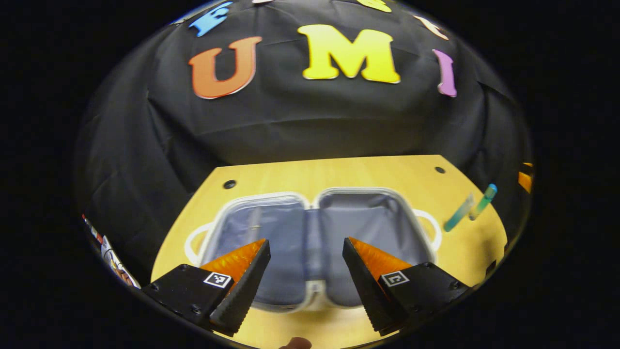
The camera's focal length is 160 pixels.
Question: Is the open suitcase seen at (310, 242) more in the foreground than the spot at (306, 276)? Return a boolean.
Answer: false

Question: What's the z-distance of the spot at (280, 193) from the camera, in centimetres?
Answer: 34.2

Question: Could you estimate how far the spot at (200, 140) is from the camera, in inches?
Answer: 20.5

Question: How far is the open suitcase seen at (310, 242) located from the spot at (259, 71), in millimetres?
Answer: 587

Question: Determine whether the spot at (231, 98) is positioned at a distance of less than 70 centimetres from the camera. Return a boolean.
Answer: true

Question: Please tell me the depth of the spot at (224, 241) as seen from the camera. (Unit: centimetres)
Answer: 24.4

